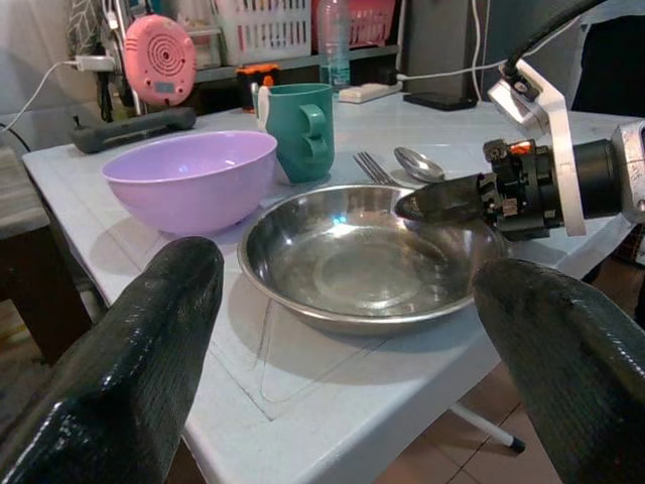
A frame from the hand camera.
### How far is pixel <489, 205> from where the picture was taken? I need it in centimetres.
about 26.1 cm

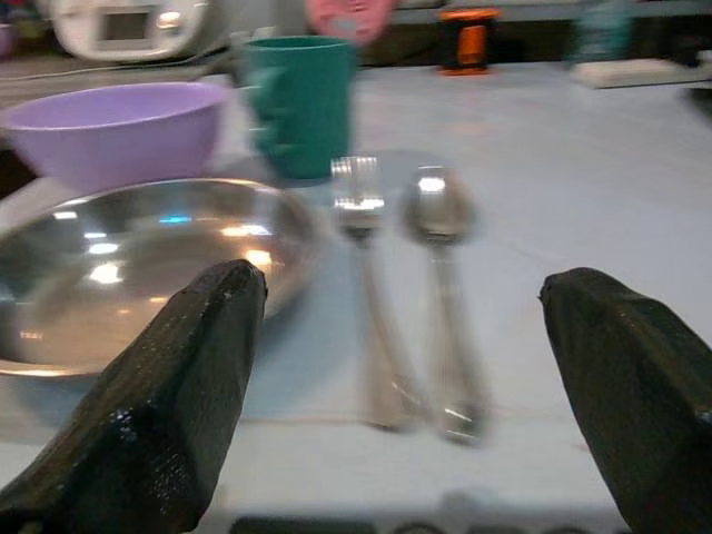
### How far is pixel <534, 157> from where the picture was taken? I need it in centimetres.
about 38.7 cm

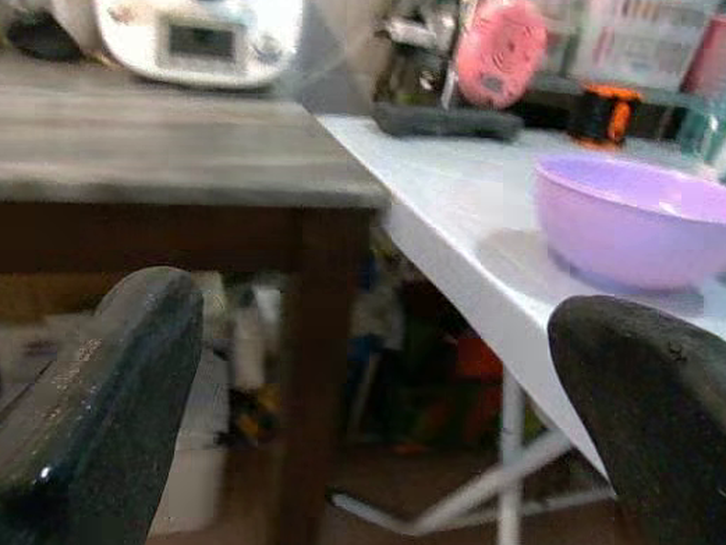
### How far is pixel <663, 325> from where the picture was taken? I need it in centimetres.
about 8.1 cm

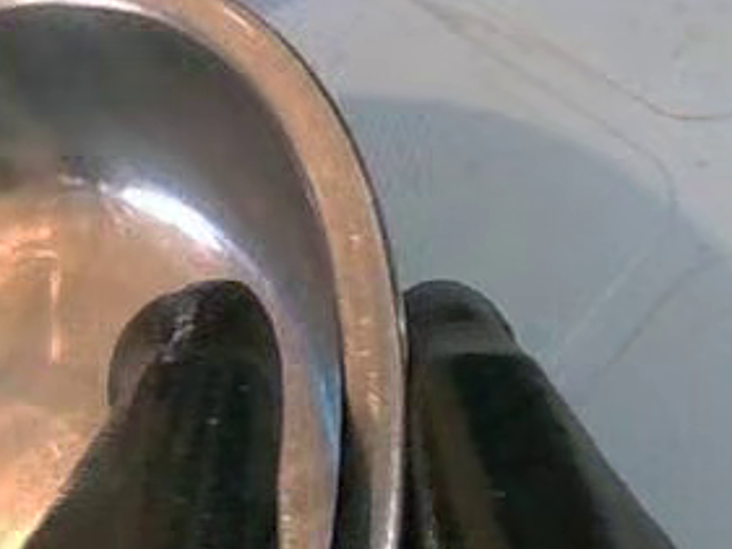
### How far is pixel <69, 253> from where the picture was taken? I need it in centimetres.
about 15.9 cm

